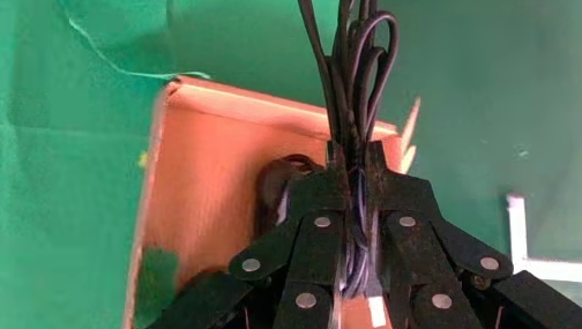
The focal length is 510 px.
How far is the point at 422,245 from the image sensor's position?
0.105 m

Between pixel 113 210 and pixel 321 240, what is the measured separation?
0.831 feet

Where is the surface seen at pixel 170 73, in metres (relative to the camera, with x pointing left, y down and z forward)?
(0.084, -0.064, 0.357)

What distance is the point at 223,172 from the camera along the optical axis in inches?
14.60

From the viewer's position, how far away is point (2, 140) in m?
0.302

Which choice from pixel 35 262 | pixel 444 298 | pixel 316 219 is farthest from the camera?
pixel 35 262

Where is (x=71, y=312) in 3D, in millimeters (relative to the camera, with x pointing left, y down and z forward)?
(132, 89, 314)

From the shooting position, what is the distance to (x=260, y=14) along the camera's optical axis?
399 mm

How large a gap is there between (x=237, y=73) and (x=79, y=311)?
0.637 ft

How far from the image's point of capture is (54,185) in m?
0.315

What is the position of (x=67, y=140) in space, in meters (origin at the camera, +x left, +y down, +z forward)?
(0.138, -0.015, 0.320)

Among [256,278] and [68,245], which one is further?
[68,245]

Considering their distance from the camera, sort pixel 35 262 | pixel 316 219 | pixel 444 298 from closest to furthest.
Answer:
pixel 444 298, pixel 316 219, pixel 35 262

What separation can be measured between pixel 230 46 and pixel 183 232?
0.468ft

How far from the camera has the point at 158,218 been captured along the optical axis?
342 mm

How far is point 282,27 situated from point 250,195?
140 mm

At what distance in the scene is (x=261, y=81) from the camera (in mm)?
396

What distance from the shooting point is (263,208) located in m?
0.380

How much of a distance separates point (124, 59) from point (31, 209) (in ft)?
0.363

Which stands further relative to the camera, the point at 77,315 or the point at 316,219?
the point at 77,315

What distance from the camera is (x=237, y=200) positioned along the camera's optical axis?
0.375 metres

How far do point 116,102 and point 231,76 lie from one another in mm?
87

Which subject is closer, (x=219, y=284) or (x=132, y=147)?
(x=219, y=284)
